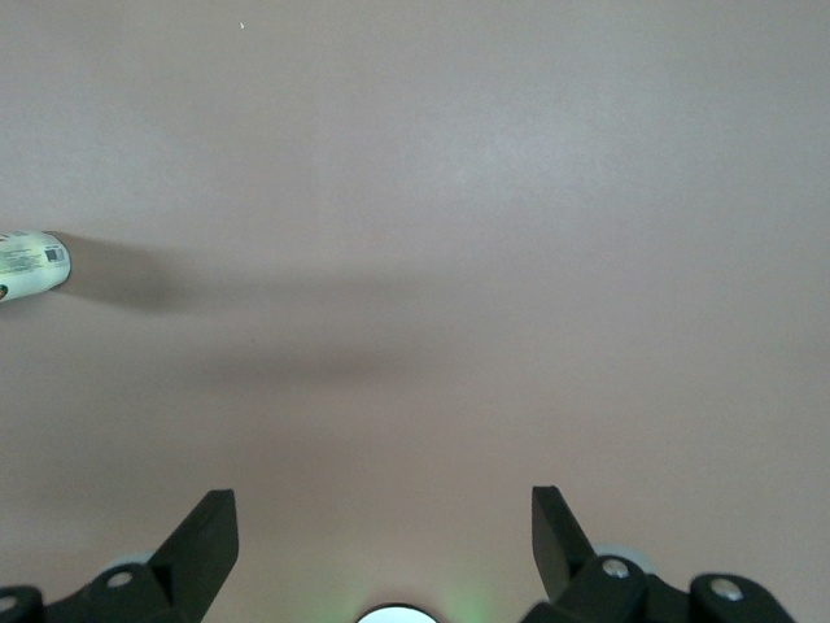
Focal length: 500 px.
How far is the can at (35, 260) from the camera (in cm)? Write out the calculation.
Real size ≈ 7.5 cm
Edge pixels: (35, 231), (35, 293)
Size in the image = 293 − 231 = 62 px
Depth = focal length × real size ÷ size in the image = 500 × 7.5 ÷ 62 = 60.5 cm
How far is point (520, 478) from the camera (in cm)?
66.3
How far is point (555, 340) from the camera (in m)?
0.624
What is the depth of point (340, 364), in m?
0.637
